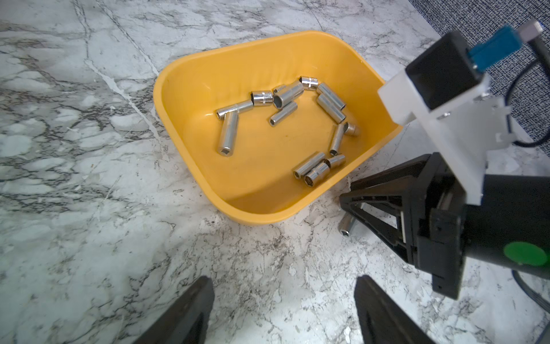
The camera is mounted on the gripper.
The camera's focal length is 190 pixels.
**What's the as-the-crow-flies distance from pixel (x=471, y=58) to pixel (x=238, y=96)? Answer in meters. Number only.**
0.202

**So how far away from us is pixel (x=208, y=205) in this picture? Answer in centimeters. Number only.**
18.2

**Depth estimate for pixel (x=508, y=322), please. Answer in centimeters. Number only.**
21.8

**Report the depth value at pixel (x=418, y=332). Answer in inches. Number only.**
2.4

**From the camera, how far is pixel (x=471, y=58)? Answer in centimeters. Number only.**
9.8

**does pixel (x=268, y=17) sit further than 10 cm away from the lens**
yes

